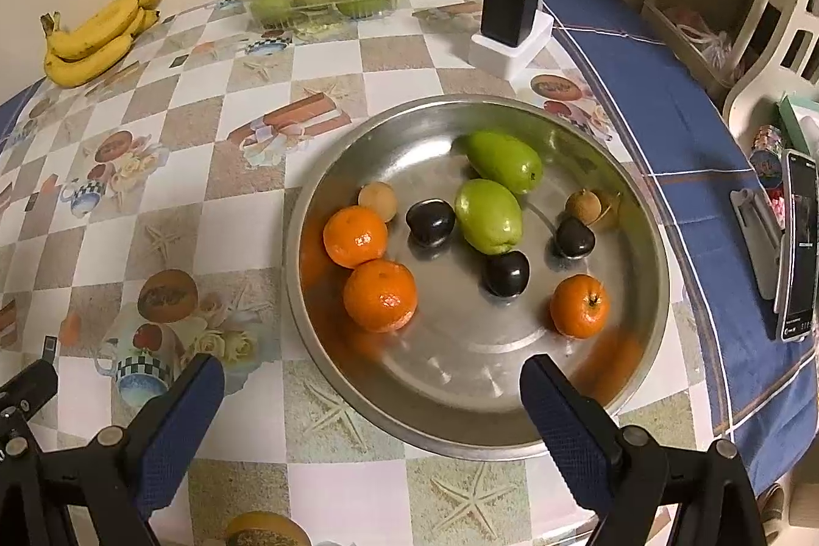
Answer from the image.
Q1. Suppose both were swapped for identical balls at the same spots. Which ball would appear larger, the white block at x=487, y=55 or the orange at x=379, y=289?
A. the orange
B. the white block
A1. A.

Q2. Suppose someone stood far beyond both objects, looking straight back toward the camera. Which would be farther from them, the orange at x=379, y=289 or the white block at x=487, y=55?
A. the orange
B. the white block
A2. A.

